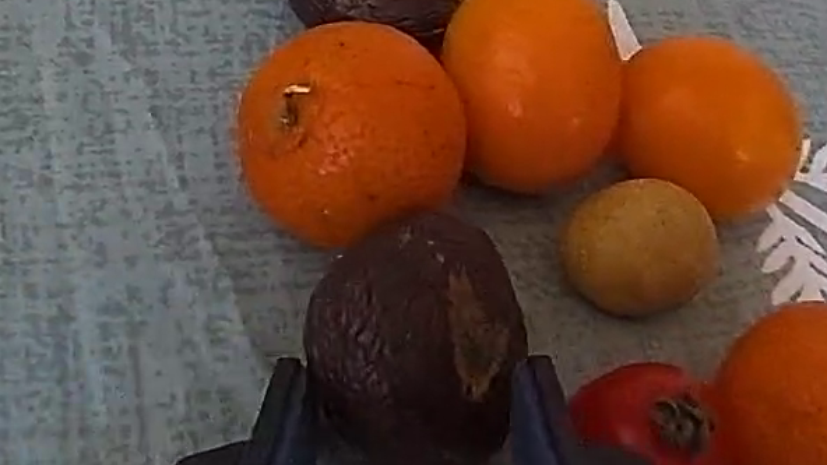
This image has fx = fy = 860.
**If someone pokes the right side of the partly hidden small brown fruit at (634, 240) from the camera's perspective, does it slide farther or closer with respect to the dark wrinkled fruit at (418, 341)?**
closer

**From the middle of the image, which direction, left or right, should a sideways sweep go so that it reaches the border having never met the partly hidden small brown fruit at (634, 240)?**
left

